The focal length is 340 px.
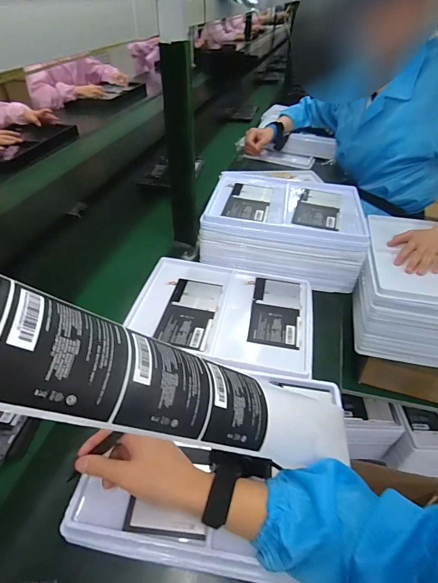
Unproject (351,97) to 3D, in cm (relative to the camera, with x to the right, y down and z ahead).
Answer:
(42.8, -62.6, 110.7)

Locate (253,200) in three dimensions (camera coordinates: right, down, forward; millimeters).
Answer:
(74, -198, 742)

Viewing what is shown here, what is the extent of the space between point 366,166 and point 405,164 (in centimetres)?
11.9

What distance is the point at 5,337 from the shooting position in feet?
0.611

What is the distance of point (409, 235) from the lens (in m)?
0.717

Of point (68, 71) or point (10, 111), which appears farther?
point (68, 71)

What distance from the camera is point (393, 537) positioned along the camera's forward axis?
0.309 meters

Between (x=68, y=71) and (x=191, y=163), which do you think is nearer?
(x=191, y=163)

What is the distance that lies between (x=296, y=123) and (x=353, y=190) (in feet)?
1.782

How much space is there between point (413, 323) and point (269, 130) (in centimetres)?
76.8

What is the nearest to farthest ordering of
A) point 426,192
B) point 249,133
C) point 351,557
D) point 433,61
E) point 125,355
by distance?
point 125,355 < point 351,557 < point 433,61 < point 426,192 < point 249,133

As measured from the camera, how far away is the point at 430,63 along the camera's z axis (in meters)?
0.837

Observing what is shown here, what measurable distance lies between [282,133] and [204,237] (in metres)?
0.711

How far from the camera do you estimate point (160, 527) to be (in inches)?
14.94

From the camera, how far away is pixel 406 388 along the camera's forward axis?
0.781 m

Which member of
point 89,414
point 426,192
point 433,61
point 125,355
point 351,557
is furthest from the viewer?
point 426,192

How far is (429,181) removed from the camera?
951 mm

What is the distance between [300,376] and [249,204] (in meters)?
0.374

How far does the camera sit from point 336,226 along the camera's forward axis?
2.198ft

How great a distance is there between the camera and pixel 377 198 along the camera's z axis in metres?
1.068

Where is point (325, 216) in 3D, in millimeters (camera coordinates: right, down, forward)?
(217, -153, 697)

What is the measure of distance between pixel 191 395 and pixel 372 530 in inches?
8.75

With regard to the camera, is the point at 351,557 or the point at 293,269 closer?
the point at 351,557
